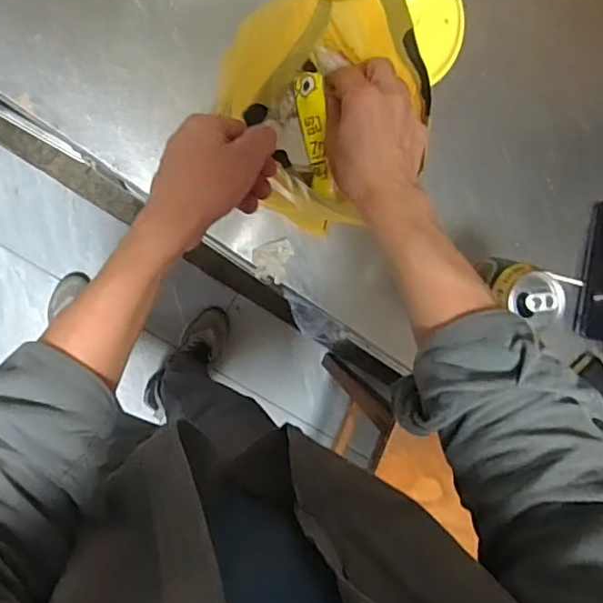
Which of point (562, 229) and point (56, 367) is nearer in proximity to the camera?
point (56, 367)

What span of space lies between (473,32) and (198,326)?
2.952 ft

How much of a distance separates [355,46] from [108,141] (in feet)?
0.891

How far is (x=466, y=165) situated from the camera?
0.694m

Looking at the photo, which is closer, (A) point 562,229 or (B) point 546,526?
(B) point 546,526

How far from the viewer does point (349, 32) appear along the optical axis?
20.11 inches

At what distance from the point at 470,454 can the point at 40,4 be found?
573mm

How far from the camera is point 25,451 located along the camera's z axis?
309 millimetres

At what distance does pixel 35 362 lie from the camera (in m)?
0.323

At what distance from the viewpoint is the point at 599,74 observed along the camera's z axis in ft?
2.374

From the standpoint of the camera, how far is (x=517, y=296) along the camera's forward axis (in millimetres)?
529

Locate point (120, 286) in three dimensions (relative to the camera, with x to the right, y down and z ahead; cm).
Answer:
(-11.3, -0.9, 34.2)

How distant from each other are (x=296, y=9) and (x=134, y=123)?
22.1 cm

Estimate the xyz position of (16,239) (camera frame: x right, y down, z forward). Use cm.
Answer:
(-65.7, -14.1, 123.0)

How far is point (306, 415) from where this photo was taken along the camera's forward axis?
145.6 centimetres

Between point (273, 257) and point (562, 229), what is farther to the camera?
point (562, 229)

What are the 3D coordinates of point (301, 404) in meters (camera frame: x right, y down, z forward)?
(-0.010, 0.244, 1.454)

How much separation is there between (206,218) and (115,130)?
0.276 meters

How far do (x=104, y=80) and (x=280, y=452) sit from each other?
42.1cm

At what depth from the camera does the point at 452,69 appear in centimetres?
66.7

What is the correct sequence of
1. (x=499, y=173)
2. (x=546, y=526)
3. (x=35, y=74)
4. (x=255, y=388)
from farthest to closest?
(x=255, y=388)
(x=499, y=173)
(x=35, y=74)
(x=546, y=526)

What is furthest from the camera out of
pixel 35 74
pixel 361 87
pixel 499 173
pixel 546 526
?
pixel 499 173

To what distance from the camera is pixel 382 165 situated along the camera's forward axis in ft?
1.450
